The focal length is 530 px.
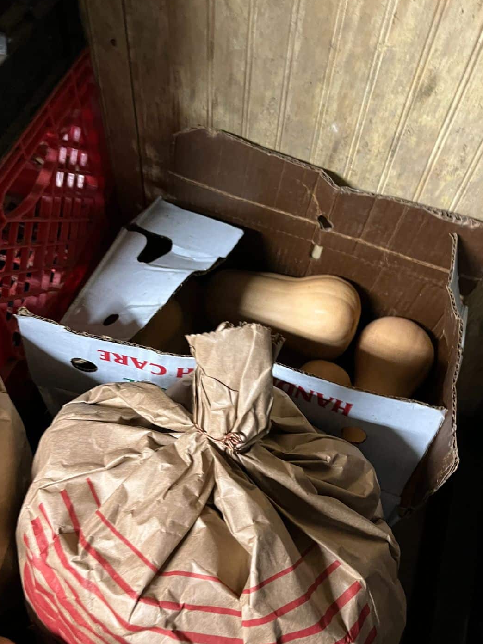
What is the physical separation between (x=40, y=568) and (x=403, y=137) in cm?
76

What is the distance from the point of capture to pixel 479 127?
737 millimetres

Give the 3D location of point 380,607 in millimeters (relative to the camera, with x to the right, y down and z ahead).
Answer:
(159, 328, 606)

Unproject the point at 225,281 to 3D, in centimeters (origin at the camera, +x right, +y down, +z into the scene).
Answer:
(-3, -8, 106)

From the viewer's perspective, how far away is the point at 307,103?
82 centimetres

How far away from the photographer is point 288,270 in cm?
109

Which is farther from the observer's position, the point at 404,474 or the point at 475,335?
the point at 475,335

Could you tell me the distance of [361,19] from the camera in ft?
2.27

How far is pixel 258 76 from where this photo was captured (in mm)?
814

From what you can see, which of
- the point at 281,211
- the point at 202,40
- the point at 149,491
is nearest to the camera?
the point at 149,491

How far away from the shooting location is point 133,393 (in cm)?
70

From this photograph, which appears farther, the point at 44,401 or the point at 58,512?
the point at 44,401

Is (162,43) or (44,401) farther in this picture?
(44,401)

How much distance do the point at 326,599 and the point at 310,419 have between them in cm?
30

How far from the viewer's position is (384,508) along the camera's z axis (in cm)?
96

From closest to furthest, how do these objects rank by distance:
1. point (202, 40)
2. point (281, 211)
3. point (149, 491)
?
point (149, 491)
point (202, 40)
point (281, 211)

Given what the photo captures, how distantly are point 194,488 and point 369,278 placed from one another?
22.8 inches

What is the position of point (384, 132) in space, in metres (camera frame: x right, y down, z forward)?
(0.22, -0.29, 0.80)

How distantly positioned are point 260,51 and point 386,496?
749 mm

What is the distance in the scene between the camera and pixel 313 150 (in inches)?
34.5

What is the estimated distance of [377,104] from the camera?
2.54 ft

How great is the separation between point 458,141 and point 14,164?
633 mm

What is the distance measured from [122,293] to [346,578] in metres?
0.54
